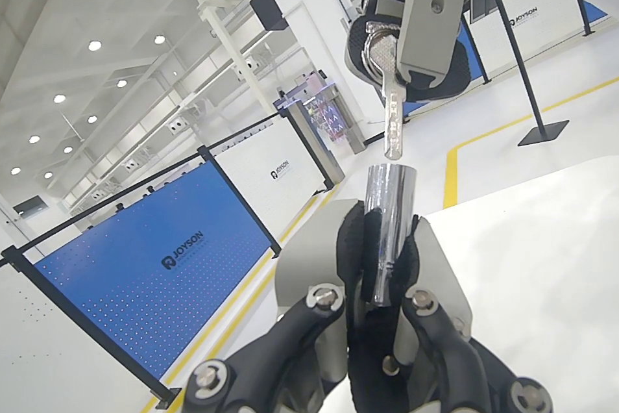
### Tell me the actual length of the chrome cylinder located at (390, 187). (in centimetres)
5.2 centimetres

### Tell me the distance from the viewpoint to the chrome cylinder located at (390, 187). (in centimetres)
11.6 centimetres

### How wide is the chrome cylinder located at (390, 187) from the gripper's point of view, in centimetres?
1.4 centimetres

